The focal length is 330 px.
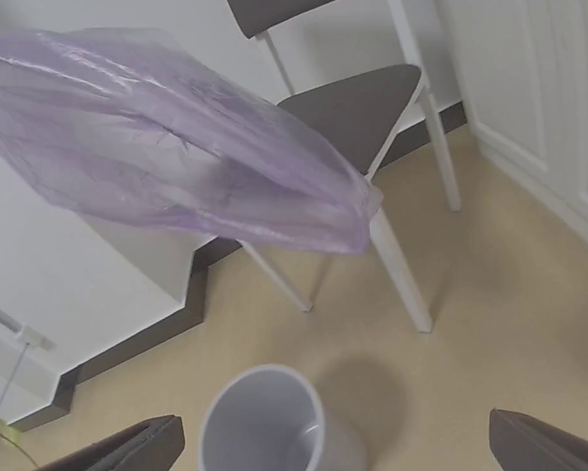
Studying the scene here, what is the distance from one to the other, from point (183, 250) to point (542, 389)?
3.846ft

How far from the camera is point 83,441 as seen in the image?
3.220ft

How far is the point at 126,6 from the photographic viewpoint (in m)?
0.771

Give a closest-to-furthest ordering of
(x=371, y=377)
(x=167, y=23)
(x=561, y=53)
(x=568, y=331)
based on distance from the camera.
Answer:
1. (x=561, y=53)
2. (x=568, y=331)
3. (x=371, y=377)
4. (x=167, y=23)

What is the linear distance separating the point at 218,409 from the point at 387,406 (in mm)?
328

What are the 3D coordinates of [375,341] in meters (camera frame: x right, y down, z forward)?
(0.183, 0.238, 0.706)

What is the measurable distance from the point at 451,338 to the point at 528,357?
0.159 m

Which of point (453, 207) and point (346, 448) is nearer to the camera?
point (346, 448)

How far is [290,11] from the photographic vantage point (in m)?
0.614

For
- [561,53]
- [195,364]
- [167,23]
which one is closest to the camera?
[561,53]

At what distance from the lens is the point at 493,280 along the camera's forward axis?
64.1 centimetres

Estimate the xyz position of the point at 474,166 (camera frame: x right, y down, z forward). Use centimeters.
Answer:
(55.2, -22.0, 91.5)

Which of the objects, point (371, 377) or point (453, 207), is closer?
point (371, 377)

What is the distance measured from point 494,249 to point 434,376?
1.101 feet

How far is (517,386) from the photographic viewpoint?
47.2 centimetres

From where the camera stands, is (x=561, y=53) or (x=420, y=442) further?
(x=420, y=442)

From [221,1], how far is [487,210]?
0.922m

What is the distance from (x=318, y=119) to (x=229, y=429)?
1.854 feet

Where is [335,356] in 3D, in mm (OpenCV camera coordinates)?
(94, 281, 735)

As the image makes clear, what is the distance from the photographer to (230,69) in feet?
3.015

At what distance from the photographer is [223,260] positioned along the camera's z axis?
1283 mm

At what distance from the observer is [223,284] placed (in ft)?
3.856

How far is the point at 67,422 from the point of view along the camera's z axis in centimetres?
111.8
